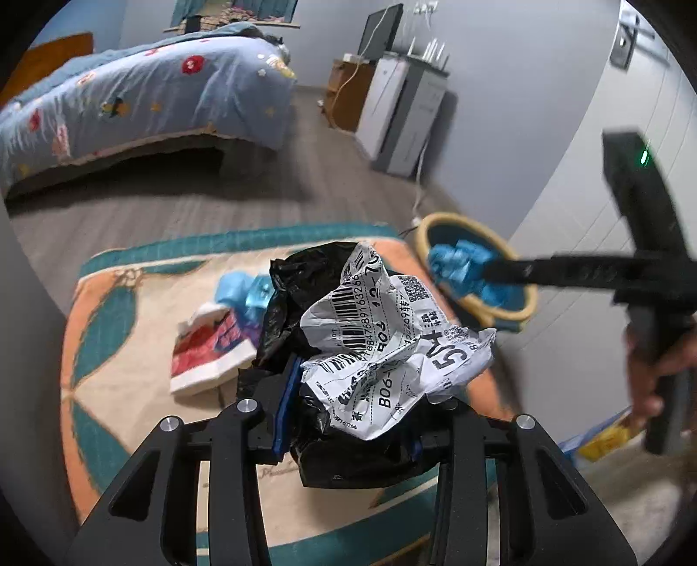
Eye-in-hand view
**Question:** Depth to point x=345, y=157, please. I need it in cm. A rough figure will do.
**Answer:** Around 124 cm

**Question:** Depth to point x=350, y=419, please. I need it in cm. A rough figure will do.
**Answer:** Around 7 cm

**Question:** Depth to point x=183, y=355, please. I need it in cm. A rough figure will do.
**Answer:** Around 22 cm

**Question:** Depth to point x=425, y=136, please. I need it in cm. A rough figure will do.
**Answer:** Around 110 cm

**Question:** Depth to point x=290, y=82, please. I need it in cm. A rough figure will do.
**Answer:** Around 63 cm

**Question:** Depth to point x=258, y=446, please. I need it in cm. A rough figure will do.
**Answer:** Around 6 cm

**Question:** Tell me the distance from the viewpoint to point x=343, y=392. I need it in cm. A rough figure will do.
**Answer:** Around 8 cm

